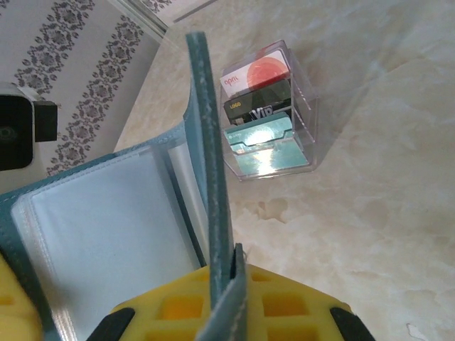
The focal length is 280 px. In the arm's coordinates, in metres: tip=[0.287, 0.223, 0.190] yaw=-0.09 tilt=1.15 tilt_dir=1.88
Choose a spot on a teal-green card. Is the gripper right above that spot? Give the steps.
Teal-green card: pixel (259, 145)
Spot straight below the gripper: (387, 311)
Gap right in the image ≈ -0.073 m
Gap up in the image ≈ 0.169 m
Image right, in the arm's axes = (cos(yaw), sin(yaw)) = (cos(-0.09), sin(-0.09)) = (0.996, -0.090)
Image up, in the arm's axes = (-sin(yaw), cos(yaw)) = (0.090, 0.996)
Move = gap right × image right + gap up × image up = -0.073 × (0.996, -0.090) + 0.169 × (0.090, 0.996) = (-0.057, 0.175) m
Goal = tip + move = (0.287, 0.223) + (-0.057, 0.175) = (0.230, 0.398) m
Distance to move = √((-0.057)² + 0.175²) = 0.184 m
Lined up (within 0.02 m)? 0.184 ≥ 0.02, so no
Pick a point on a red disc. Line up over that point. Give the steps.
Red disc: pixel (259, 71)
Spot straight below the gripper: (387, 311)
Gap right in the image ≈ -0.041 m
Gap up in the image ≈ 0.235 m
Image right, in the arm's axes = (cos(yaw), sin(yaw)) = (cos(-0.09), sin(-0.09)) = (0.996, -0.090)
Image up, in the arm's axes = (-sin(yaw), cos(yaw)) = (0.090, 0.996)
Move = gap right × image right + gap up × image up = -0.041 × (0.996, -0.090) + 0.235 × (0.090, 0.996) = (-0.020, 0.238) m
Goal = tip + move = (0.287, 0.223) + (-0.020, 0.238) = (0.267, 0.461) m
Distance to move = √((-0.020)² + 0.238²) = 0.239 m
Lined up before the move (within 0.02 m)? 0.239 ≥ 0.02, so no
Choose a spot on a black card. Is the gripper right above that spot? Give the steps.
Black card: pixel (256, 106)
Spot straight below the gripper: (387, 311)
Gap right in the image ≈ -0.063 m
Gap up in the image ≈ 0.210 m
Image right, in the arm's axes = (cos(yaw), sin(yaw)) = (cos(-0.09), sin(-0.09)) = (0.996, -0.090)
Image up, in the arm's axes = (-sin(yaw), cos(yaw)) = (0.090, 0.996)
Move = gap right × image right + gap up × image up = -0.063 × (0.996, -0.090) + 0.210 × (0.090, 0.996) = (-0.044, 0.215) m
Goal = tip + move = (0.287, 0.223) + (-0.044, 0.215) = (0.243, 0.438) m
Distance to move = √((-0.044)² + 0.215²) = 0.219 m
Lined up (within 0.02 m)? 0.219 ≥ 0.02, so no
